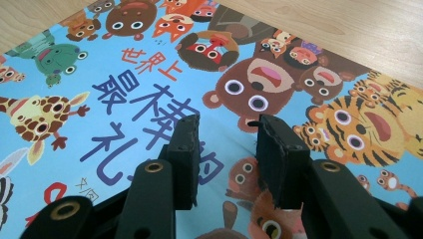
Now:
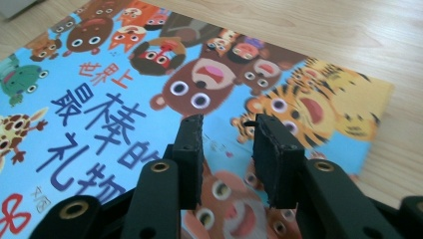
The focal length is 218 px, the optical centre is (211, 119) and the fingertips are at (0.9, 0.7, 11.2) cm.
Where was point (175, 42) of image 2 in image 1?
[225, 37]
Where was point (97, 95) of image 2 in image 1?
[143, 84]
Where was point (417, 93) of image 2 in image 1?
out of view
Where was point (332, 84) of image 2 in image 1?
[398, 100]
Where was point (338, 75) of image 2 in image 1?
[404, 92]
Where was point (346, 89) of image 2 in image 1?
[414, 107]
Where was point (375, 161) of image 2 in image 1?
out of view
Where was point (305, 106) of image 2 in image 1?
[371, 120]
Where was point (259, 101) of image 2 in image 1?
[322, 110]
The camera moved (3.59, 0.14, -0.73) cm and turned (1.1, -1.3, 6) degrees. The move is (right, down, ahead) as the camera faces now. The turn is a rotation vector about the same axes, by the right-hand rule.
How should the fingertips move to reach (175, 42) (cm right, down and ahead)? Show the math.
In image 1: (225, 37)
Lens distortion: small
Without the rotation = (225, 37) rotated by (-1.1, 1.3, -6) degrees = (221, 40)
Disparity in x = 221 − 175 = 46 px
Pixels from centre = 221 − 211 = 10 px
Depth = (focal length × move right − pixels from centre × move ahead) ÷ disparity = (218 × 3.59 − 10 × (-0.73)) ÷ 46 = (782.62 − (-7.3)) ÷ 46 = 789.92 ÷ 46 = 17.2 cm
Right of the camera = (x − centre x) × depth ÷ focal length = (175 − 211) × 17.2 ÷ 218 = -2.8 cm
Down from the camera = (y − centre y) × depth ÷ focal length = (42 − 119) × 17.2 ÷ 218 = -6.1 cm
Offset = (right, down, depth) − fingertips = (-2.8, -6.1, 17.2) − (0.9, 0.7, 11.2) = (-3.7, -6.8, 6.0) cm
Between the fingers? no
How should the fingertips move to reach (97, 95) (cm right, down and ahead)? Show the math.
In image 1: (143, 84)
Lens distortion: small
Without the rotation = (143, 84) rotated by (-1.1, 1.3, -6) degrees = (146, 95)
Disparity in x = 146 − 97 = 49 px
Pixels from centre = 146 − 211 = -65 px
Depth = (focal length × move right − pixels from centre × move ahead) ÷ disparity = (218 × 3.59 − (-65) × (-0.73)) ÷ 49 = (782.62 − 47.45) ÷ 49 = 735.17 ÷ 49 = 15.0 cm
Right of the camera = (x − centre x) × depth ÷ focal length = (97 − 211) × 15.0 ÷ 218 = -7.8 cm
Down from the camera = (y − centre y) × depth ÷ focal length = (95 − 119) × 15.0 ÷ 218 = -1.7 cm
Offset = (right, down, depth) − fingertips = (-7.8, -1.7, 15.0) − (0.9, 0.7, 11.2) = (-8.7, -2.4, 3.8) cm
Between the fingers? no
